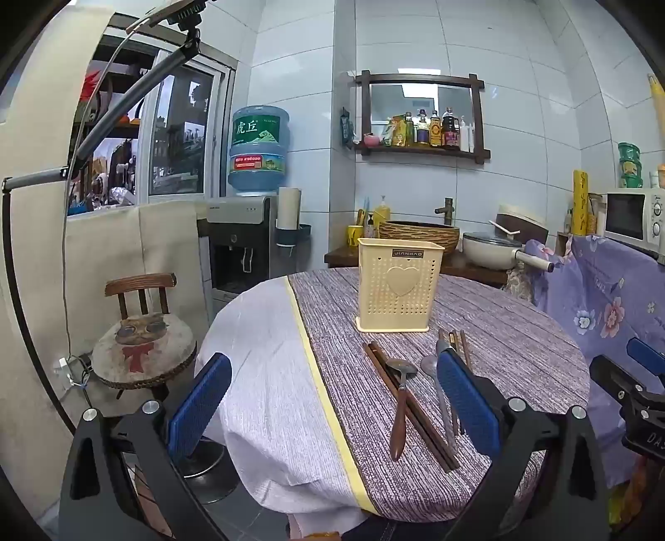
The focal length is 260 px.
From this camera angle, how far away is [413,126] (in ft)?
3.821

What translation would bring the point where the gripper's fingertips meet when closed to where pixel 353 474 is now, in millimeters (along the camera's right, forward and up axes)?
(18, 43, -134)

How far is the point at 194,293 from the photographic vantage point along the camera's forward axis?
101.9cm

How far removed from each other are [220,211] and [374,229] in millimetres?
782

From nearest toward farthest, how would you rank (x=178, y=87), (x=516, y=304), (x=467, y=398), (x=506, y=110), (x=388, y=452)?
(x=467, y=398), (x=388, y=452), (x=516, y=304), (x=178, y=87), (x=506, y=110)

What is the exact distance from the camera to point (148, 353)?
1.555 ft

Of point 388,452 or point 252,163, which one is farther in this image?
point 252,163

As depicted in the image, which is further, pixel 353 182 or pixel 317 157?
pixel 353 182

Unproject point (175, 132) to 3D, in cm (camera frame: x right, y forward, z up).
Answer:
(-70.2, 83.2, 65.6)

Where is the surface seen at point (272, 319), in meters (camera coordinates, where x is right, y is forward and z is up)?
(-0.115, 0.470, -0.075)

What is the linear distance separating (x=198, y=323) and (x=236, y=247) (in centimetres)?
40.1

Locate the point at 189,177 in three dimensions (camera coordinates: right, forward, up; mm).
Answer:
(-657, 967, 465)

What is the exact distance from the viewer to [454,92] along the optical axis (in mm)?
1066

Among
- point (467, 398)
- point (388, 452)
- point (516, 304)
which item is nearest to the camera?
point (467, 398)

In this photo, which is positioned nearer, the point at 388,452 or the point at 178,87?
the point at 388,452

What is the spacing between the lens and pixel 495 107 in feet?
3.295

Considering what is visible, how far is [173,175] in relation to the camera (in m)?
0.883

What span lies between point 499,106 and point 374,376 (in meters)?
1.609

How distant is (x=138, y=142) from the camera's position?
2.099ft

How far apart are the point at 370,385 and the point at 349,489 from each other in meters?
0.151

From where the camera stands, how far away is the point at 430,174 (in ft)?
4.174

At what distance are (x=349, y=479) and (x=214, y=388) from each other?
0.162 metres

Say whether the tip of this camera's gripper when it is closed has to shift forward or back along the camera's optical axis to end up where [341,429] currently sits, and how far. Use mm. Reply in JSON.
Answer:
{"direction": "forward", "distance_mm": 99}

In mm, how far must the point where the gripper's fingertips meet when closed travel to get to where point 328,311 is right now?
388

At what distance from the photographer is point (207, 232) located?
1023 millimetres

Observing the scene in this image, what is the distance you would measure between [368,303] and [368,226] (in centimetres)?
97.6

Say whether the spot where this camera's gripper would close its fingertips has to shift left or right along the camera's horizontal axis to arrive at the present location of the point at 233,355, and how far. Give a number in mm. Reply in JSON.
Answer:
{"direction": "left", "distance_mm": 148}
